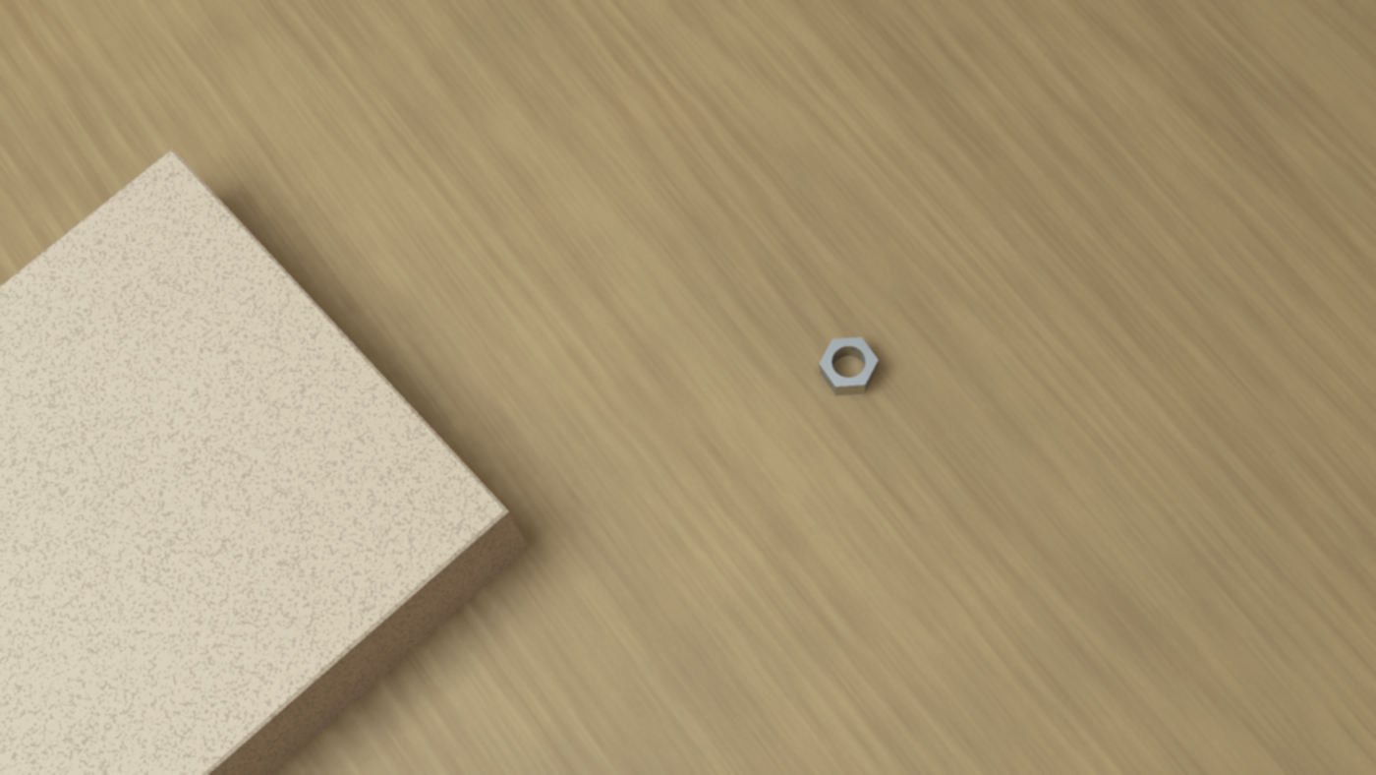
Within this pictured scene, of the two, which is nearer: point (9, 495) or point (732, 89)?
point (9, 495)

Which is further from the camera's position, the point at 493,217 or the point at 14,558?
the point at 493,217

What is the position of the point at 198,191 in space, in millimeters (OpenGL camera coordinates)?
(-124, 50, -520)

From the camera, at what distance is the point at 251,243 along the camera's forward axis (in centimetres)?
51.4

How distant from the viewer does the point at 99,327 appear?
509 mm

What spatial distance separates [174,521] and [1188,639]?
0.243 metres

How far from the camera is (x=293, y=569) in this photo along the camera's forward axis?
482 millimetres

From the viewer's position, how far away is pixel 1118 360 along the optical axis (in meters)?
0.518

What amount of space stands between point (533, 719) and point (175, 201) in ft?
0.521

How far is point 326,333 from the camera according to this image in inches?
19.81

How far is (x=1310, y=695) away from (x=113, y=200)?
0.318 metres

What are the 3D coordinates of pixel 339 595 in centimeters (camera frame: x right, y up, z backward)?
(-8.1, -4.8, -47.9)

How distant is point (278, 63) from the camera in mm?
569

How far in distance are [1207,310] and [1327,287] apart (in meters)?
0.031

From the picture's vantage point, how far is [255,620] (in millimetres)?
479

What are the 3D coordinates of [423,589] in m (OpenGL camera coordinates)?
(-0.062, -0.047, -0.481)

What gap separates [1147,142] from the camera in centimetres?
53.9

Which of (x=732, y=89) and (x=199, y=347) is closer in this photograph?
(x=199, y=347)

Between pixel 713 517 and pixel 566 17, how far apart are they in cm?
15.0

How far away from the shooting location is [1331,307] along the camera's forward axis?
0.518 m

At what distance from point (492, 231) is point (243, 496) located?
0.102 m
